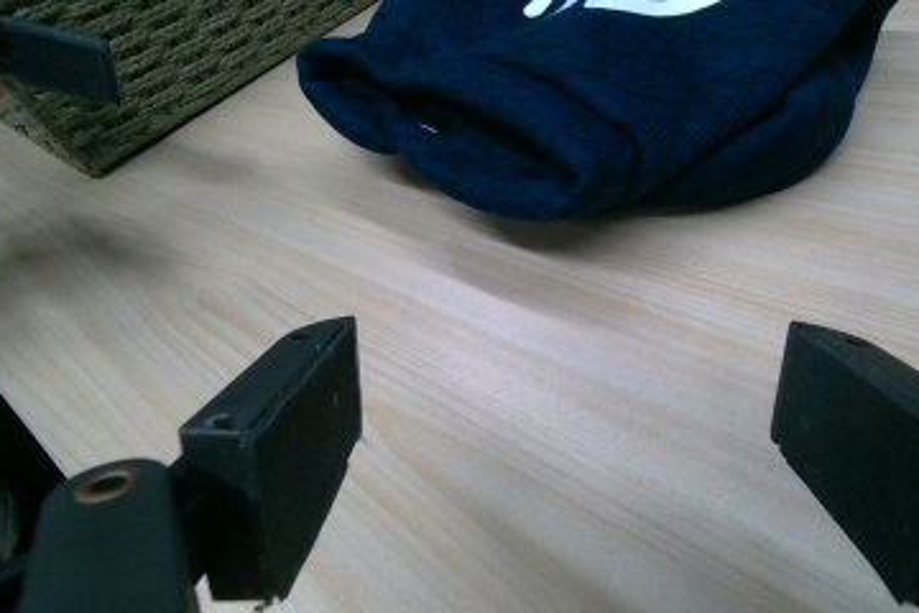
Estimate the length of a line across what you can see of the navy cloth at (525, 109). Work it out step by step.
Actual span ≈ 19.4 cm
Edge pixels: (317, 109), (853, 109)
Apparent span = 853 − 317 = 536 px
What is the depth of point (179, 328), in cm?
21.0
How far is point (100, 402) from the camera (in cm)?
19.3
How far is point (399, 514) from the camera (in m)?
0.138
